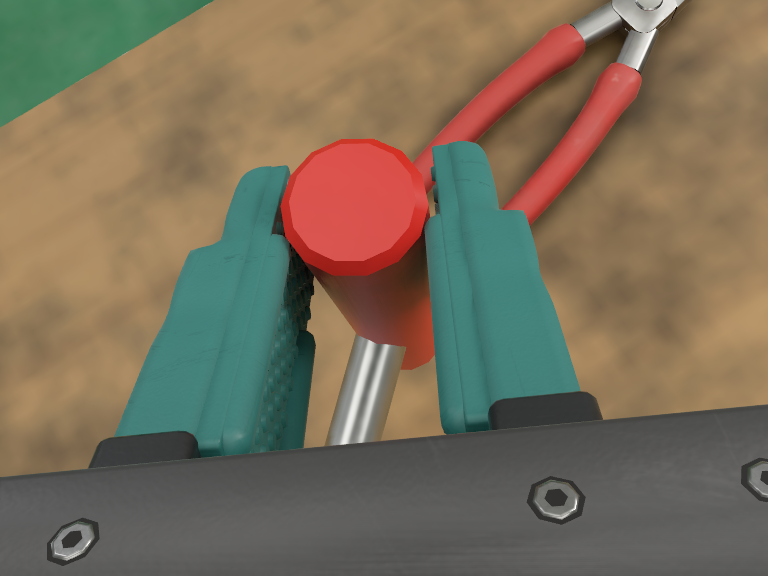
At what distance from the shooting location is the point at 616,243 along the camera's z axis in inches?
11.37

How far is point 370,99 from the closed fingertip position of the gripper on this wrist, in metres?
0.179

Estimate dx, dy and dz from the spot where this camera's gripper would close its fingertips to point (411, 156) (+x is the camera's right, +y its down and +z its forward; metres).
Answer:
(0.015, -0.041, 0.156)

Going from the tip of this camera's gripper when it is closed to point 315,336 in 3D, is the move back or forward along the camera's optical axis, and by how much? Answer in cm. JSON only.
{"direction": "forward", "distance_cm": 14.0}

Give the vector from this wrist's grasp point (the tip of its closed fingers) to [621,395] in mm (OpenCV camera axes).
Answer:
(94, 58, 120)

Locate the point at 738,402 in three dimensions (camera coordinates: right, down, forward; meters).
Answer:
(0.134, 0.043, 0.268)

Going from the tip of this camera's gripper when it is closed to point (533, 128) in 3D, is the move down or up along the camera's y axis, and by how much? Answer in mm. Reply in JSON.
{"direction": "up", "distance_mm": 53}

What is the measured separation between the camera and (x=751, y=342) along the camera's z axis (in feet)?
0.895

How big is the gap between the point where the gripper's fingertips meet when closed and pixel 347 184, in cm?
3.1

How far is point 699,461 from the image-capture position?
0.202 ft

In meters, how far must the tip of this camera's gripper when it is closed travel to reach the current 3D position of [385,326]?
0.026

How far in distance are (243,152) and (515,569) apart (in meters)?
0.285

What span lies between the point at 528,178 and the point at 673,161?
0.196ft

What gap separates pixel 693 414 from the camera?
6.6 cm

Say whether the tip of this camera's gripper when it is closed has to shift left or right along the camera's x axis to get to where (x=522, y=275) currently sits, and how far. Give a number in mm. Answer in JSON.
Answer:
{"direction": "right", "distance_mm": 23}

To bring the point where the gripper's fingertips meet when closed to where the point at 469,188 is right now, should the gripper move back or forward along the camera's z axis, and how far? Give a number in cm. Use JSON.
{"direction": "back", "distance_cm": 2.7}

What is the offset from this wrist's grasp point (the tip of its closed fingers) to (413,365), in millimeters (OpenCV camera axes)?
(12, 40, 63)

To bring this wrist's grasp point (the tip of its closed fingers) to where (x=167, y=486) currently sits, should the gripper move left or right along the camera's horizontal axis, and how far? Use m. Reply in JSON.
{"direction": "left", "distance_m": 0.018}

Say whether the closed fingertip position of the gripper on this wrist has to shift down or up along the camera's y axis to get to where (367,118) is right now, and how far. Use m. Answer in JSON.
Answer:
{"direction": "up", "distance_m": 0.059}

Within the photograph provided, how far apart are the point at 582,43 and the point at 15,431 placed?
0.945 ft
